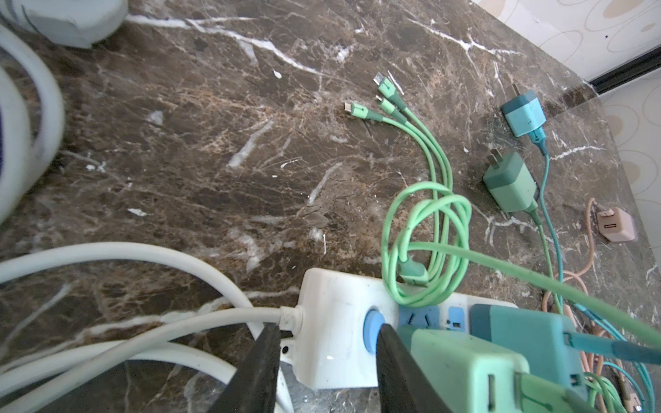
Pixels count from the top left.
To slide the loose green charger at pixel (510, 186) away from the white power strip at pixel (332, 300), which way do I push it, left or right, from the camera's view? Right
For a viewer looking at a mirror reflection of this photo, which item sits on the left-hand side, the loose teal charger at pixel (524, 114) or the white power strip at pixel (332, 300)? The loose teal charger
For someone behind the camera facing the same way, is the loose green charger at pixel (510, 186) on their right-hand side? Yes
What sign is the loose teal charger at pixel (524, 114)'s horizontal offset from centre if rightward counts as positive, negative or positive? Positive
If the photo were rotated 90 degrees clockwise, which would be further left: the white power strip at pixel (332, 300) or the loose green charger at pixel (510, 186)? The white power strip
